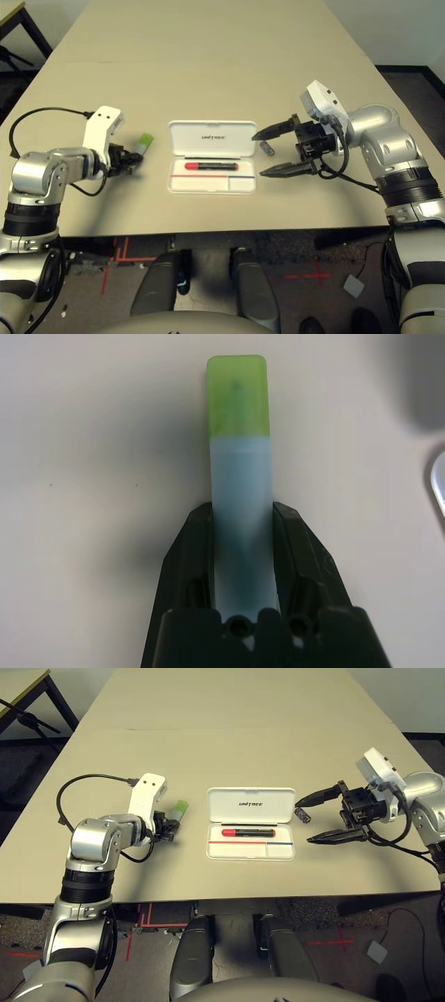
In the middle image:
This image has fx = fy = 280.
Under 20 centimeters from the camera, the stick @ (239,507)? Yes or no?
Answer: Yes
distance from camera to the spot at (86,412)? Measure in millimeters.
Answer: From the lens, the spot at (86,412) is about 121 millimeters away.
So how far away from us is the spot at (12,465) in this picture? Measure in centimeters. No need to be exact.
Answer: The distance between the lens and the spot at (12,465) is 12 centimeters.
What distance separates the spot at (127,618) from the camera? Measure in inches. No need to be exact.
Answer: Seen from the camera, the spot at (127,618) lies at a depth of 5 inches.
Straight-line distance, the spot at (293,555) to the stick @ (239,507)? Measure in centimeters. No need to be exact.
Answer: The 3D distance between the spot at (293,555) and the stick @ (239,507) comes to 3 centimeters.
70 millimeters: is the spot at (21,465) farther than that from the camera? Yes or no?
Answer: Yes
